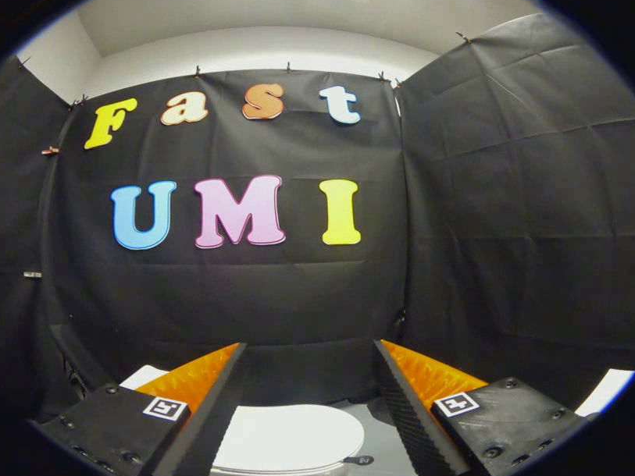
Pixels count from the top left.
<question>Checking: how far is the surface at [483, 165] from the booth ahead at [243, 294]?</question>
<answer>108.1 cm</answer>
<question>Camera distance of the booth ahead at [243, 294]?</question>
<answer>90.4 cm</answer>
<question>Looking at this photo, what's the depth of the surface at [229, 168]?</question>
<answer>98.2 cm</answer>
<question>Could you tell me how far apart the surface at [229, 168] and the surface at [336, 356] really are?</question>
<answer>99.5 cm</answer>
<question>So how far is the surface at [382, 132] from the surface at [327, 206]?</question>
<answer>58.3 cm</answer>
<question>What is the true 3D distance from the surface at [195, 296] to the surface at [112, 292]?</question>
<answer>39.2 cm</answer>
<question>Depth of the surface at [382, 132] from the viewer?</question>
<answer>119.4 cm</answer>
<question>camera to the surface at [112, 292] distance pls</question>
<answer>78.5 cm</answer>
